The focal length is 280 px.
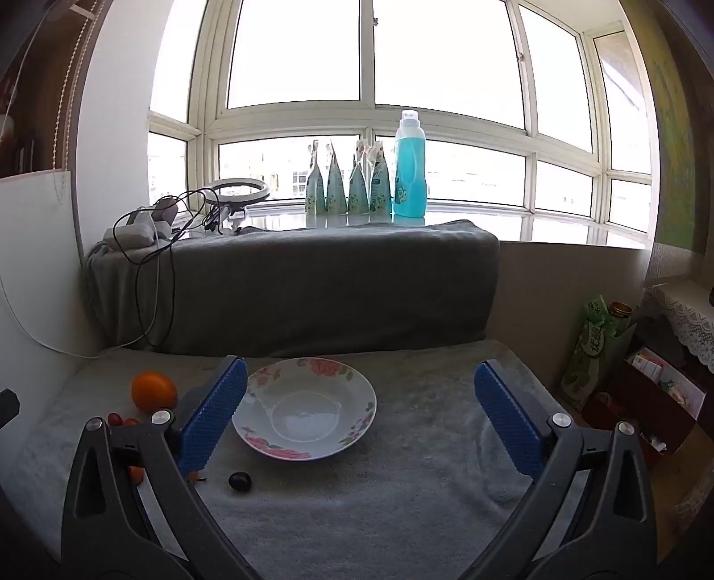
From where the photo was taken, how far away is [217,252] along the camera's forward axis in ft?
1.29

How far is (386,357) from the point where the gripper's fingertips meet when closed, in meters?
0.33

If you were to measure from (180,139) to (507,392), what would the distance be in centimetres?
123.1

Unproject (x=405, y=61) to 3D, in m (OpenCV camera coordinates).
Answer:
(0.219, -1.024, 0.962)

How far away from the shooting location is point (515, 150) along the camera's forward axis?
1140 mm

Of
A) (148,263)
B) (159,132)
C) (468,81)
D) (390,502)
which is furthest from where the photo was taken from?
(468,81)

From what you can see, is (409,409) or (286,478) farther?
(409,409)

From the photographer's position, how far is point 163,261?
38.2 centimetres

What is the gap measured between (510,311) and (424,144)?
0.48 meters

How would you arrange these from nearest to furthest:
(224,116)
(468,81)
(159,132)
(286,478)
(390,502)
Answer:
(390,502) → (286,478) → (159,132) → (224,116) → (468,81)

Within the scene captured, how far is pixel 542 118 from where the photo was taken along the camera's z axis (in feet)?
3.58

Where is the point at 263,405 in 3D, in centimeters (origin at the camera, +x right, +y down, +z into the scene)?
(-12.4, 16.3, 32.1)

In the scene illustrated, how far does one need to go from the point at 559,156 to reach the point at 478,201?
665mm

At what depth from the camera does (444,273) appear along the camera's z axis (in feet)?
1.47

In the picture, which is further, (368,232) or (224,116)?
(224,116)

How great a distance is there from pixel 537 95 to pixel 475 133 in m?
0.57

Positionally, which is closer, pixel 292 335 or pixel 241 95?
pixel 292 335

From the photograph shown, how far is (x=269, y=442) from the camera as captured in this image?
0.850 feet

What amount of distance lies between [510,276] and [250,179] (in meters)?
0.93

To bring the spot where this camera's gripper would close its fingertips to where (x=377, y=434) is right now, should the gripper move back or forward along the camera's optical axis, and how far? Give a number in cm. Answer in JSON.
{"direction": "forward", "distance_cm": 16.2}

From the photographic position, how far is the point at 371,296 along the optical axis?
44.8cm

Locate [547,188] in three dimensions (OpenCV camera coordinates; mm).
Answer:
(1084, -534, 1239)

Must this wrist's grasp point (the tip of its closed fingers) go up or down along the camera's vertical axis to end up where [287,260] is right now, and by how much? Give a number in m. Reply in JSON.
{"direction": "up", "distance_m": 0.068}

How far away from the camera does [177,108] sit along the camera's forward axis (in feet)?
2.48

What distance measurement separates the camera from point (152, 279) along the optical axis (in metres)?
0.39

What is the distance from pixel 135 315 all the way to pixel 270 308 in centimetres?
29.1

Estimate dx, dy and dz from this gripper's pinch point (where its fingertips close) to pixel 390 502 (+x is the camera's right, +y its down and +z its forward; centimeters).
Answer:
(3.0, 17.8, 7.2)
